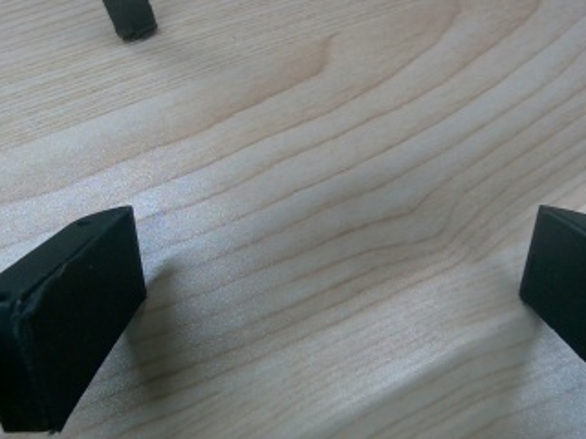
Query: Ranking point (46, 344) and point (403, 278) by distance from the camera, which comes out farther?
Result: Point (403, 278).
Query: Find the distance between point (520, 194) and the camera. No need to be exact.
Result: 147 mm.
Query: Which of these is closer to the viewer: point (217, 222) or point (99, 251)?
Result: Point (99, 251).
Query: I want to know how far point (262, 397) is from the camera. No need to be exact.
Result: 120 mm.
Query: What's the distance to point (314, 278) from the camera position? No need to be exact.
Result: 133 mm.
